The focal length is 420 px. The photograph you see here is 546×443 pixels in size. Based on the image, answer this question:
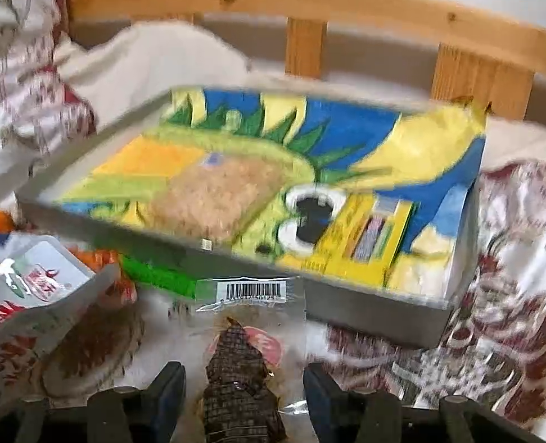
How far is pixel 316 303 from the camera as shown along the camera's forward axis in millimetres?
226

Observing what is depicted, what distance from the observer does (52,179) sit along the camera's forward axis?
0.360 meters

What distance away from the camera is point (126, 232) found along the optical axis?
0.884 ft

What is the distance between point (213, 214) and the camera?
290 mm

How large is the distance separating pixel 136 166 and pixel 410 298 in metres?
0.302

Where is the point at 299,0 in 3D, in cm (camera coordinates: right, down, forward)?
(3.7, -28.0, 47.8)

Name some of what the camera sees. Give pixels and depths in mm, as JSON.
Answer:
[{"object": "tray", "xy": [353, 301], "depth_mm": 214}, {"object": "wooden bed rail", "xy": [353, 7], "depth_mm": 455}]

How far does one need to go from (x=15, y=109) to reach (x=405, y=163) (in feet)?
1.438

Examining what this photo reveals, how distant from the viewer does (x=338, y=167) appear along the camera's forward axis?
1.212 feet

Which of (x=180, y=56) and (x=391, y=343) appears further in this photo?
(x=180, y=56)

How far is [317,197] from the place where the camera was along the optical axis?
33.2 centimetres

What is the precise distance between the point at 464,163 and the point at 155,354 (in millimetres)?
273

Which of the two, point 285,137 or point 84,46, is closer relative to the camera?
point 285,137

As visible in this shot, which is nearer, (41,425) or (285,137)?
(41,425)

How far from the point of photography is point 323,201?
32.6 centimetres

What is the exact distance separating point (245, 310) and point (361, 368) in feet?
0.249

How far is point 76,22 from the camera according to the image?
24.74 inches

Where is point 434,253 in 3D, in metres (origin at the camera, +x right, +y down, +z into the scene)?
(0.105, 0.019, 0.257)
